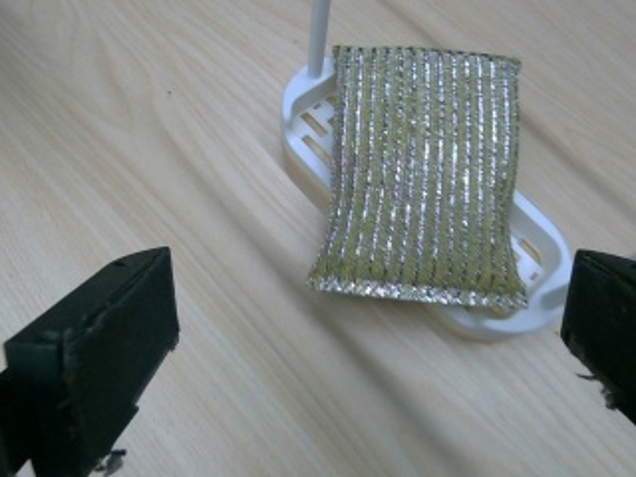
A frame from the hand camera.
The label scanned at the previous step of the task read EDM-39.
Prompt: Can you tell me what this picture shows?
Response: A shiny gold and silver scrubbing sponge rests on a slotted white holder on a light wood-grain surface, with dark gripper fingers at the left and right edges.

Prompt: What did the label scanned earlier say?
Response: EDM-39

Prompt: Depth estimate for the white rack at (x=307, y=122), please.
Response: 9.0 in

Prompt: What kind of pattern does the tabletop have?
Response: Light wood grain

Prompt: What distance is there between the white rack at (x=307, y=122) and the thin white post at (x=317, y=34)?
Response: 1.8 in

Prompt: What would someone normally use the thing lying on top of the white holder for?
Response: It is normally used for scrubbing dishes and other surfaces clean.

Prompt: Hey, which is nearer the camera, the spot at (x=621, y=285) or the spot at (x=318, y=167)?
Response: the spot at (x=621, y=285)

